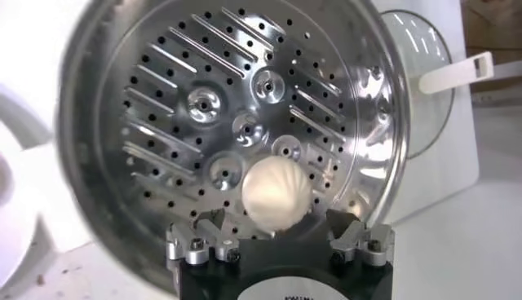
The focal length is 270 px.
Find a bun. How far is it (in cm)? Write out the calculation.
Location: (277, 225)
Edges: (256, 163), (295, 224)
Apparent size = sqrt((295 - 256)**2 + (224 - 163)**2) = 72 px
True size ~ 7.0 cm
Distance = focal length * true size / apparent size = 270 * 7.0 / 72 = 26.2 cm
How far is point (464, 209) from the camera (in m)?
0.550
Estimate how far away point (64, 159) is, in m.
0.177
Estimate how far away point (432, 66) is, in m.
0.559
